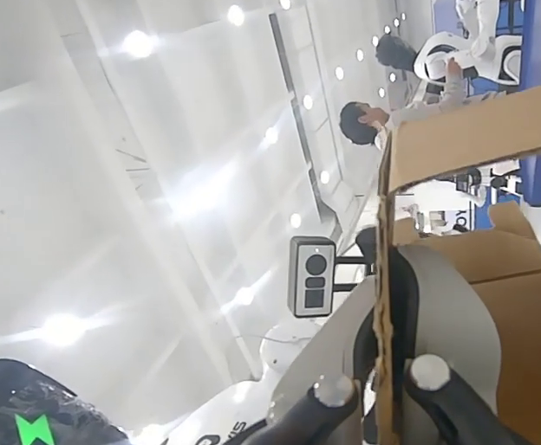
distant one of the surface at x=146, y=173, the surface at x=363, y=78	surface at x=363, y=78
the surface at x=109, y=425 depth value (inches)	22.0
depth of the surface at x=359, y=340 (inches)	3.7
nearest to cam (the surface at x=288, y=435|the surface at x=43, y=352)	surface at x=288, y=435
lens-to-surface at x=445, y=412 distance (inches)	2.8
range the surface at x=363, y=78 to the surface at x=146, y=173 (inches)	166.8
